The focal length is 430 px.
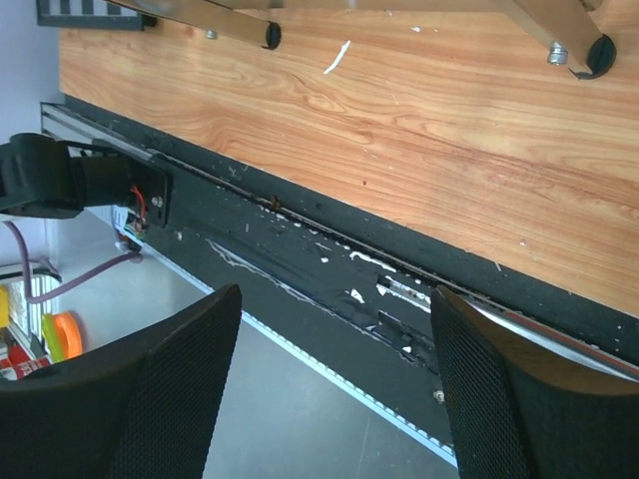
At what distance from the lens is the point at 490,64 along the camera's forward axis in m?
0.263

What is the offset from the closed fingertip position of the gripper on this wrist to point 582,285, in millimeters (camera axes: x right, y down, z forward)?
(152, 9, 96)

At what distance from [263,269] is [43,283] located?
615 mm

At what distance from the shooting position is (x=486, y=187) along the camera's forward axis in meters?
0.276

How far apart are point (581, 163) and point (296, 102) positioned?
234 mm

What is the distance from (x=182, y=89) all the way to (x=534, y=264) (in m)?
0.407

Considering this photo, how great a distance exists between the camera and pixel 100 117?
24.84 inches

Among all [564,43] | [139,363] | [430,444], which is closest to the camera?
[139,363]

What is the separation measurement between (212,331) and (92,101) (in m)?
0.631

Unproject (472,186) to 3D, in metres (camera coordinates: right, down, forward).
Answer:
(0.103, -0.036, 0.282)

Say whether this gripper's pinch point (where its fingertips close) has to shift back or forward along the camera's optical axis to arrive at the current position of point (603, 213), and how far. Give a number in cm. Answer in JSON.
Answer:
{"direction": "forward", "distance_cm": 8.4}

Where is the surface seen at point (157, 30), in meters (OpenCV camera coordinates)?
(-0.184, -0.239, 0.501)

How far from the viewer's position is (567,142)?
24.0 cm

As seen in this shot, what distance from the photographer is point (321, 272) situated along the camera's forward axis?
386mm

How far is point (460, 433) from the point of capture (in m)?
0.102

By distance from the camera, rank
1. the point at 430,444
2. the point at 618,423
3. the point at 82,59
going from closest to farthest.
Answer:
the point at 618,423 < the point at 430,444 < the point at 82,59

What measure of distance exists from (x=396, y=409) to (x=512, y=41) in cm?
28.4

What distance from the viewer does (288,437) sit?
44.8 cm

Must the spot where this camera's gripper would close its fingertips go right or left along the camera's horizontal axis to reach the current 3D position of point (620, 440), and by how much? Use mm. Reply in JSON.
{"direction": "right", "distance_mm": 29}

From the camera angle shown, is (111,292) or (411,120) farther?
(111,292)

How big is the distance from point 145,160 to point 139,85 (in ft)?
0.299

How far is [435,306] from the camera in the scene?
133 millimetres

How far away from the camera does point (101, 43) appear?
0.592 meters

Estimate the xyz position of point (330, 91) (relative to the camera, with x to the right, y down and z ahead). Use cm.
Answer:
(1.0, -12.1, 35.0)

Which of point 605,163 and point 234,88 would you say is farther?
point 234,88

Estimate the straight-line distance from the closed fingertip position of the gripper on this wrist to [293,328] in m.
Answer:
0.278
